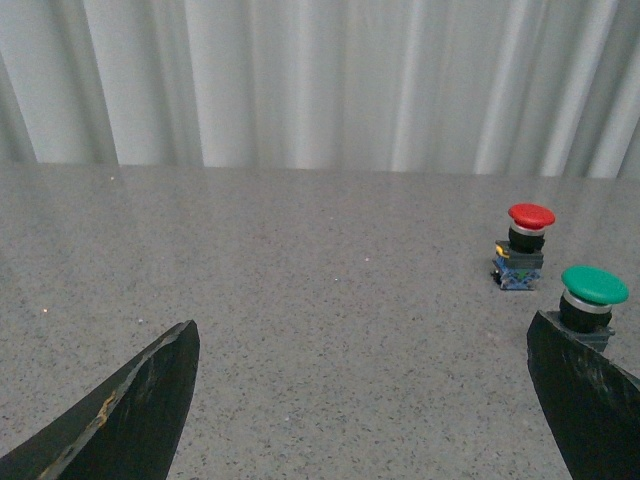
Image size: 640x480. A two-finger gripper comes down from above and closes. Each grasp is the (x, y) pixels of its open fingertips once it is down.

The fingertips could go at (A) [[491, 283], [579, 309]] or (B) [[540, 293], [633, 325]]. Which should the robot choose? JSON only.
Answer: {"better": "B", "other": "finger_hits_object"}

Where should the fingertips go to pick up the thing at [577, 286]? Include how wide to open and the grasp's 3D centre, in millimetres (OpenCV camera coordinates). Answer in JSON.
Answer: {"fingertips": [[535, 297], [634, 334]], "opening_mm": 61, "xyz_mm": [183, 48, 276]}

